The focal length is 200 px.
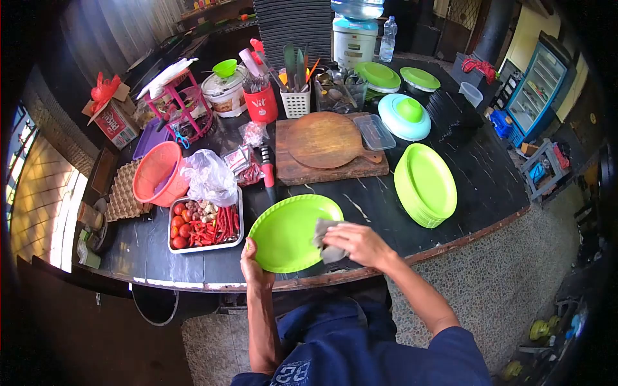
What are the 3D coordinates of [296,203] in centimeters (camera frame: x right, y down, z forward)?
(-3.6, 2.9, 48.3)

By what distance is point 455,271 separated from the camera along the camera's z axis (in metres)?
1.193

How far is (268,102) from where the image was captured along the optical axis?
2.280 ft

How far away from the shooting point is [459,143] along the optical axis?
70.5 centimetres

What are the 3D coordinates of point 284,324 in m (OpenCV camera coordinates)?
(-0.074, 0.371, 0.458)

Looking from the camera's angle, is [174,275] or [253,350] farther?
[174,275]

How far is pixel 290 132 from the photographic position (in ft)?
2.261

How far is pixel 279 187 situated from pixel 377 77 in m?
0.650

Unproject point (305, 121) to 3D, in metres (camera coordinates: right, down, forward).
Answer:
(-0.021, -0.261, 0.704)

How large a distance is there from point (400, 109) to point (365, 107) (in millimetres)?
172

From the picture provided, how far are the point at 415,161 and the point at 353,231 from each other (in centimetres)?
29.4

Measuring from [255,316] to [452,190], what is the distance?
0.612 metres

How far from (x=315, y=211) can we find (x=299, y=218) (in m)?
0.049

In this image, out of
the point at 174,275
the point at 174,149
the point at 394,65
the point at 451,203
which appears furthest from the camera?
the point at 394,65

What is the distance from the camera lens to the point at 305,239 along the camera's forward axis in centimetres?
46.6

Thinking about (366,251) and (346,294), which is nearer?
(366,251)

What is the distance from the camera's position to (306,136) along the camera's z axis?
0.670 meters

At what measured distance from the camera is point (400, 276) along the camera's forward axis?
373mm

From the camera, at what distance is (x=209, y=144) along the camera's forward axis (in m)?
0.735

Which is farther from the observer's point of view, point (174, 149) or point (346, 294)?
point (174, 149)

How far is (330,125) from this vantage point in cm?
69.0

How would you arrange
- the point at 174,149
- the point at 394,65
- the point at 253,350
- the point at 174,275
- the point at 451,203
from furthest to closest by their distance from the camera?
1. the point at 394,65
2. the point at 174,149
3. the point at 174,275
4. the point at 451,203
5. the point at 253,350

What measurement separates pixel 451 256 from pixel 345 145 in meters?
1.386
